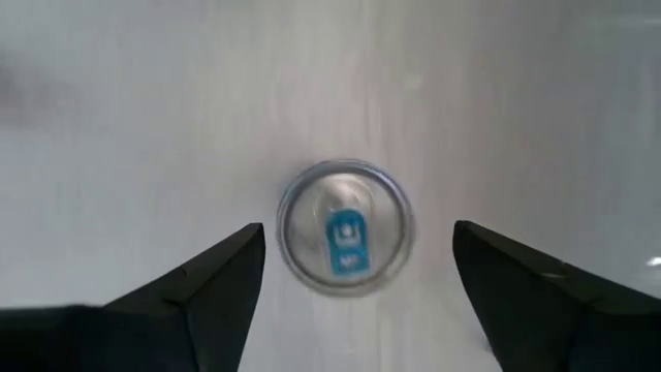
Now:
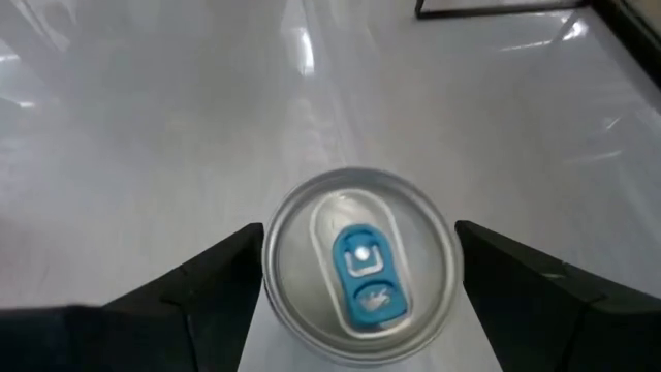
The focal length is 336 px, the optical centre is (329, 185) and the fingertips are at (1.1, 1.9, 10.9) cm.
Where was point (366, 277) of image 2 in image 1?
[347, 247]
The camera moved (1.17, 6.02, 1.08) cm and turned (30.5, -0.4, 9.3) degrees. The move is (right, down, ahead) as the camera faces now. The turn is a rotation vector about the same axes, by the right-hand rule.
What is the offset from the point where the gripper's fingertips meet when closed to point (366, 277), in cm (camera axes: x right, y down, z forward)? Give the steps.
Match in image 1: (347, 247)
Lens distortion: small
Corrected for the turn = (347, 247) rotated by (-30.5, 0.4, -9.3) degrees = (386, 470)
Parallax in y = 470 - 277 = 193 px
Pixels from centre = 470 - 185 = 285 px
Depth = (focal length * move down - pixels from centre * move ahead) / parallax = (336 * 6.02 - 285 * 1.08) / 193 = (2022.72 - 307.8) / 193 = 1714.92 / 193 = 8.9 cm
Right of the camera = (x - centre x) * depth / focal length = (366 - 329) * 8.9 / 336 = 1.0 cm
Down from the camera = (y - centre y) * depth / focal length = (277 - 185) * 8.9 / 336 = 2.4 cm
Offset = (right, down, depth) - fingertips = (1.0, 2.4, 8.9) - (1.1, 1.9, 10.9) = (-0.1, 0.5, -2.0) cm
Between the fingers? yes
